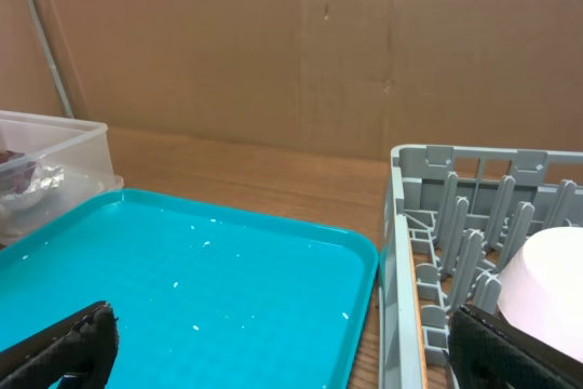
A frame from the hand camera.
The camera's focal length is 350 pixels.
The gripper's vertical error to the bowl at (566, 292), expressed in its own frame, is 7 cm down.
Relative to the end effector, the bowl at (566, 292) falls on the right.
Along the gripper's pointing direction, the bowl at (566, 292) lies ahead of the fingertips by 10 cm.
